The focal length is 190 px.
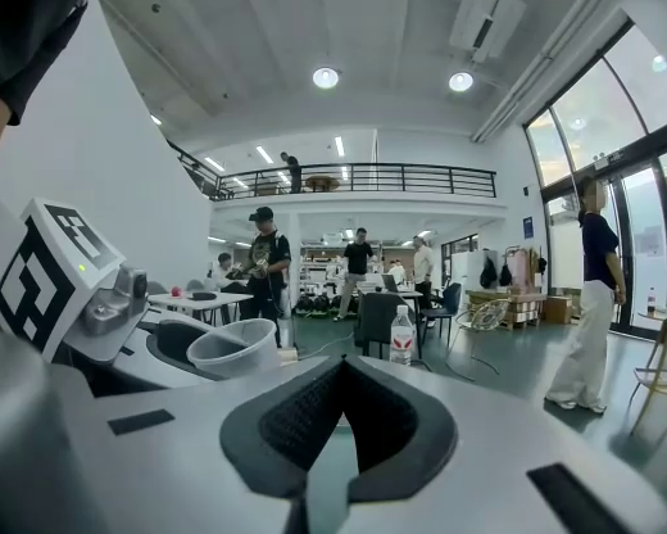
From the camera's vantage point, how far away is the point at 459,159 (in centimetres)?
396.6

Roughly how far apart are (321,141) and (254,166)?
199.7 cm

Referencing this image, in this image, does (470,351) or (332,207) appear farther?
(332,207)

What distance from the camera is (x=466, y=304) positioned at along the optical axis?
355.1 centimetres

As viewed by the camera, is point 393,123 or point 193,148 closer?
point 393,123

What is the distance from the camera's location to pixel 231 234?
4.966 metres

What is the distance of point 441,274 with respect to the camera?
5.950 m

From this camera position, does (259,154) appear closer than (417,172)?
No

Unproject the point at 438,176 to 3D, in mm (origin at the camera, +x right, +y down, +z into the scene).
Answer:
(2521, -2188, 4060)

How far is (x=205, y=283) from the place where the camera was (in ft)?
8.879

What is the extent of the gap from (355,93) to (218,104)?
3.629 m

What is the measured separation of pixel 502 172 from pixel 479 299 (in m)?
3.238

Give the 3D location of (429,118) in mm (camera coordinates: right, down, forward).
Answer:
(2364, -3709, 3795)

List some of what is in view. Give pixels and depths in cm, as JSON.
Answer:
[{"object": "dark chair", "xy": [379, 317], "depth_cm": 142.7}]

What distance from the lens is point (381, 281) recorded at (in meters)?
2.421

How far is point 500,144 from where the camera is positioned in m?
3.350

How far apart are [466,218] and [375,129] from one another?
321.4cm

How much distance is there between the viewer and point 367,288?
8.020 feet
